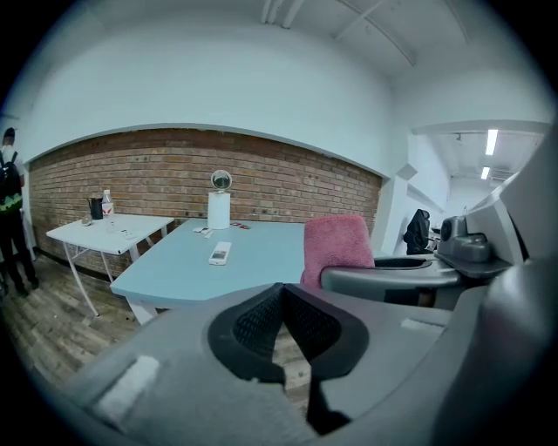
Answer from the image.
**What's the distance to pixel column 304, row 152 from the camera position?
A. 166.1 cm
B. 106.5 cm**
B.

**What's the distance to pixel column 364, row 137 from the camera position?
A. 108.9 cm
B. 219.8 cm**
A.

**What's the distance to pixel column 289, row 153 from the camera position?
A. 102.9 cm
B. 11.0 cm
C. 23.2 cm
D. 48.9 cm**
A.

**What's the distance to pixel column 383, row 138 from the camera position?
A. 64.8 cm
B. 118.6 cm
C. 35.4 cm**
B.

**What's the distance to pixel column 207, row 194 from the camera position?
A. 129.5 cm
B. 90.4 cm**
B.

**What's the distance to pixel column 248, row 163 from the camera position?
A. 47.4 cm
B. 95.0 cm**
B.

